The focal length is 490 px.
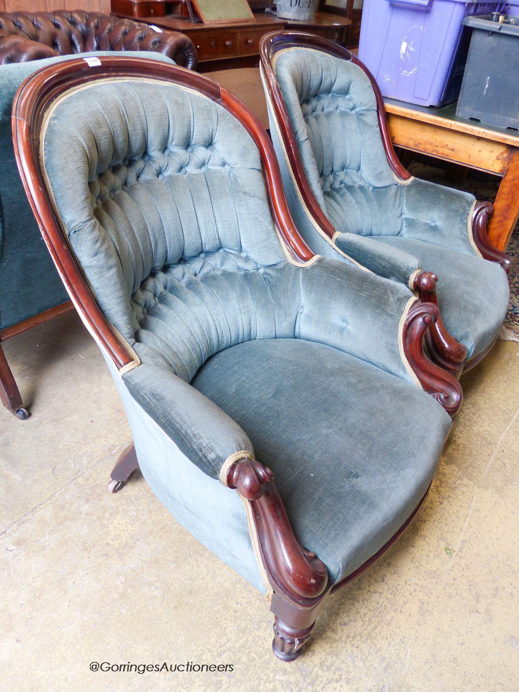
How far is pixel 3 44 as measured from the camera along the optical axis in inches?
87.0

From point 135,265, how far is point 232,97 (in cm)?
51

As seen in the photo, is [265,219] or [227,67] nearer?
[265,219]

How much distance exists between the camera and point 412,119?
180 centimetres

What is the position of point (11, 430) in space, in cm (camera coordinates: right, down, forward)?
(-75, 26, 149)

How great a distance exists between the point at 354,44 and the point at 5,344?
149 inches

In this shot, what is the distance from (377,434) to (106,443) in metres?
0.86

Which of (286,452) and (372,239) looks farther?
(372,239)

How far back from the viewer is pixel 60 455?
1.43m

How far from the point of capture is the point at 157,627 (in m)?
1.07

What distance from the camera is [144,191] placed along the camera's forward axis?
3.52ft

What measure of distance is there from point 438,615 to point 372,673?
0.22 metres

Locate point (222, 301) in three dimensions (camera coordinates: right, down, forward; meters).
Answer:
(-0.09, -0.11, 1.21)

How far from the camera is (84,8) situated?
10.5ft

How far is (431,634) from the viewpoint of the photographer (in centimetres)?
110

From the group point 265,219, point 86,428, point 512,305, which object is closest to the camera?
point 265,219

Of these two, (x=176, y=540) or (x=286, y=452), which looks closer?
(x=286, y=452)

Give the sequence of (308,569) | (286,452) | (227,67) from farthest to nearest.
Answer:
1. (227,67)
2. (286,452)
3. (308,569)

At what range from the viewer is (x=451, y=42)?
65.4 inches

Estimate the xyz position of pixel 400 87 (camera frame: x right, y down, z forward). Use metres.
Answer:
(0.53, -0.97, 1.85)

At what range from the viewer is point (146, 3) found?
301cm

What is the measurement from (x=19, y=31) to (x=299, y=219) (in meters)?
2.30

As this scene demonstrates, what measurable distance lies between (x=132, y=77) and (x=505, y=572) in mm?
1452
